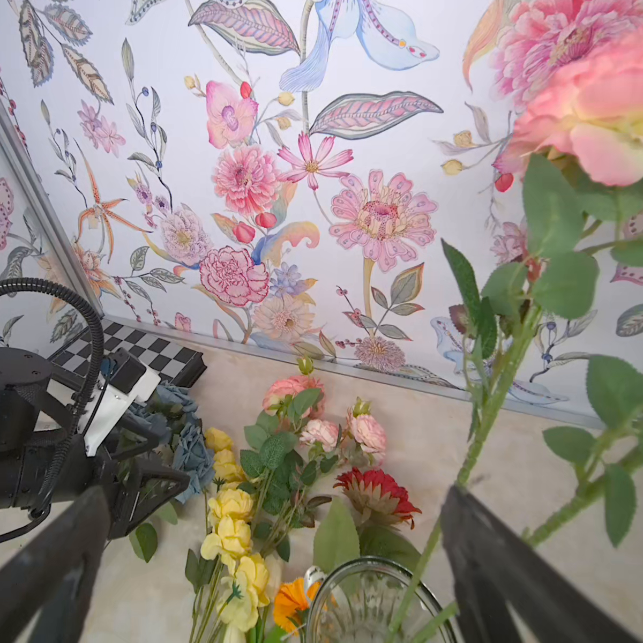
Which of the gripper's sides, left or right, faces away from the vase from the wrist camera's view?
left
If I crop the image to keep only what lies left of the gripper, will the red bloom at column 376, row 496 still be in the crop?
no
If both were the same real size, which would look bigger in the photo: the red bloom or the vase?
the vase
